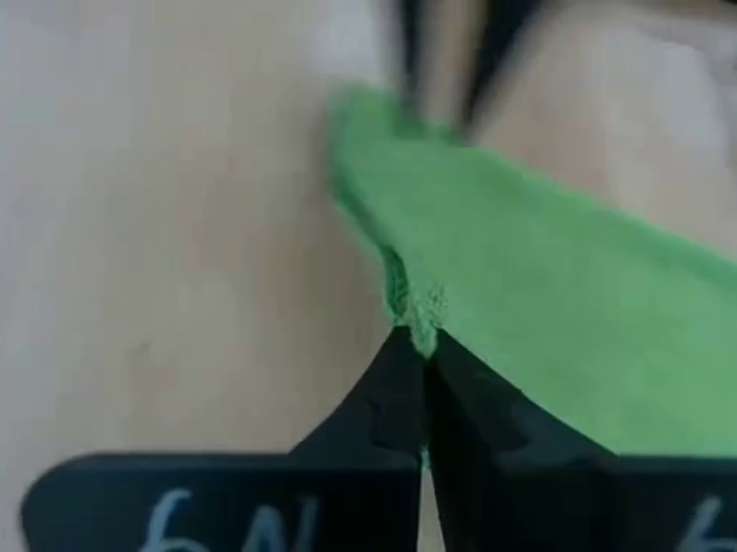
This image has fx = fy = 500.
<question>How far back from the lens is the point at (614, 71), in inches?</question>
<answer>12.4 inches</answer>
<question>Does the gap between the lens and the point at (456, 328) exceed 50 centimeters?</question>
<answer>no</answer>
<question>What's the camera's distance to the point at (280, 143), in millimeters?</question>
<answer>240 millimeters</answer>
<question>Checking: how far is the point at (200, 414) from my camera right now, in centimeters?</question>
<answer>18.9 centimeters</answer>
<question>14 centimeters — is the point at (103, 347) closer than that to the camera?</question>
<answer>no</answer>
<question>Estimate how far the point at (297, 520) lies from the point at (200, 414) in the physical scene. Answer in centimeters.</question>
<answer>16.9 centimeters</answer>
